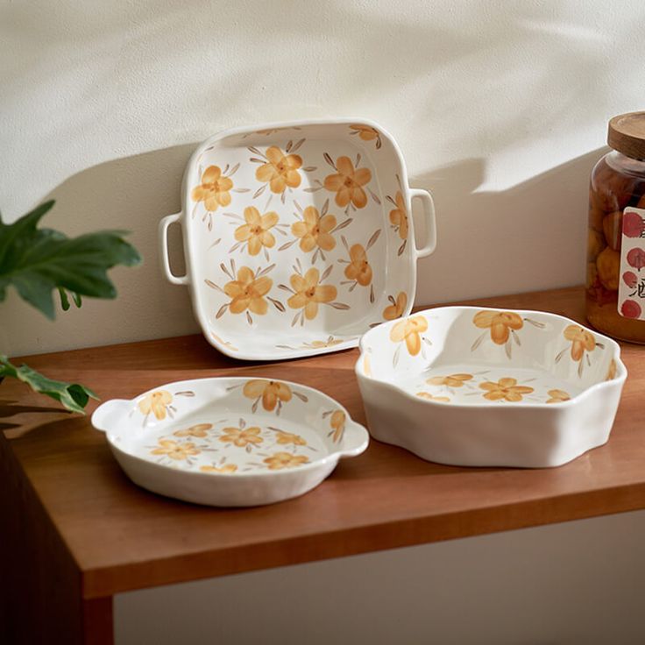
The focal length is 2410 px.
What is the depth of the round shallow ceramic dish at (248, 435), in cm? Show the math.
Endpoints: (93, 428), (365, 428)
Real size ≈ 24.4 cm
Apparent size = 365 − 93 = 272 px
Depth = focal length × real size / apparent size = 2410 × 24.4 / 272 = 216.2 cm
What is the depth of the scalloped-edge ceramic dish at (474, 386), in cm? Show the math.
Endpoints: (355, 374), (626, 381)
Real size ≈ 25.2 cm
Apparent size = √((626 − 355)² + (381 − 374)²) = 271 px
Depth = focal length × real size / apparent size = 2410 × 25.2 / 271 = 224.1 cm
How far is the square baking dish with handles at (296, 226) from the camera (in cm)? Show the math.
Endpoints: (159, 240), (436, 240)
Real size ≈ 27.3 cm
Apparent size = 436 − 159 = 277 px
Depth = focal length × real size / apparent size = 2410 × 27.3 / 277 = 237.5 cm
